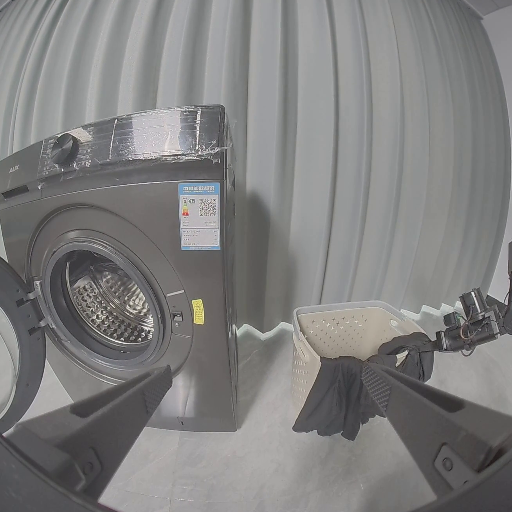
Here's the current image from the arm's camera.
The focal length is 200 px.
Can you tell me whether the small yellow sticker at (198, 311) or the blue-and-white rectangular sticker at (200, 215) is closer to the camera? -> The blue-and-white rectangular sticker.
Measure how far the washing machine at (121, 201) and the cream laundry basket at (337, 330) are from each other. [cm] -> Approx. 74.7 centimeters.
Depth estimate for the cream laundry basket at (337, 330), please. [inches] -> Approx. 27.7 inches.
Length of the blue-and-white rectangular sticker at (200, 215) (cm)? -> Approx. 11.1 centimeters.
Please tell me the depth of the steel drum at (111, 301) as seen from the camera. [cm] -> Approx. 59.3 centimeters.
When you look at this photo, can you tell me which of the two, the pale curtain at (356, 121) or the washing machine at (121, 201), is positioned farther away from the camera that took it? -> The pale curtain.
